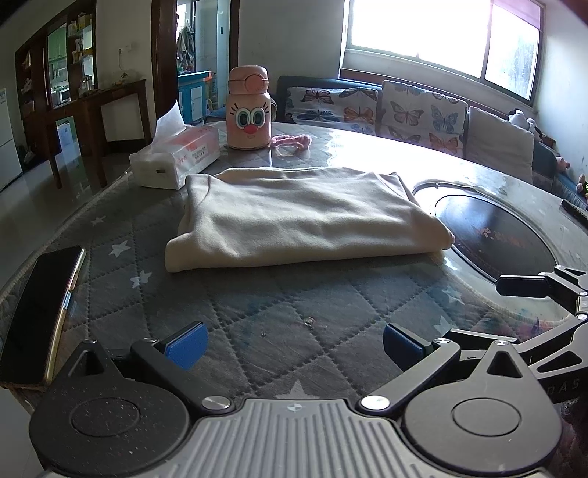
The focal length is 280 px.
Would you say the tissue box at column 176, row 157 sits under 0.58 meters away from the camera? Yes
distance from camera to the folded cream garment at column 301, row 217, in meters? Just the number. 0.254
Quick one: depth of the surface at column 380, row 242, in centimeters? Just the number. 24.4
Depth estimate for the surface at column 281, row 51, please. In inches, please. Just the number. 63.0
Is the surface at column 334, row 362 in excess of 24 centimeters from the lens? No
